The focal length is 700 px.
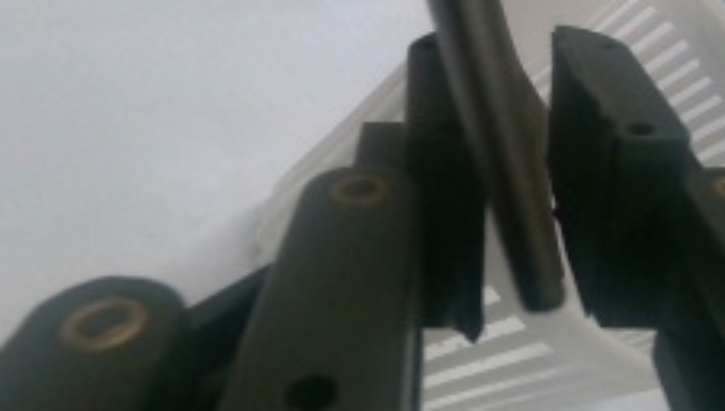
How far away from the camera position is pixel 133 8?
0.671ft

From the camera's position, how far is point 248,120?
210 millimetres

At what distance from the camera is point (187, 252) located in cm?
18.4

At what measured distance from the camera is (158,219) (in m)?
0.184

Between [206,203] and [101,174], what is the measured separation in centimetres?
2.6

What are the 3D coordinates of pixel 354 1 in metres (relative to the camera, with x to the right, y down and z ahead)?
(-0.003, -0.075, 0.255)

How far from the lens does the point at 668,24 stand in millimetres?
206

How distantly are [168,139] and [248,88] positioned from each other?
32 millimetres

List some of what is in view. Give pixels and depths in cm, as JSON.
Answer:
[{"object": "basket", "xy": [684, 30], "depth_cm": 20.5}]

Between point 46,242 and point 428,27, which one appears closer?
point 46,242

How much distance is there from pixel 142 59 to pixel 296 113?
0.046 metres

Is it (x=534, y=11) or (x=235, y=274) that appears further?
(x=235, y=274)

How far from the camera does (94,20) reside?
0.197 m

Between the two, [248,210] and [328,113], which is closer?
[248,210]

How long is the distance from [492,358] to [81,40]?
0.443ft

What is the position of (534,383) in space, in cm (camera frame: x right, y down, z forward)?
(3.4, 3.5, 13.7)

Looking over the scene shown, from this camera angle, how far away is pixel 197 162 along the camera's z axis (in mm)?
196

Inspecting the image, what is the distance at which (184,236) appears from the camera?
0.607ft
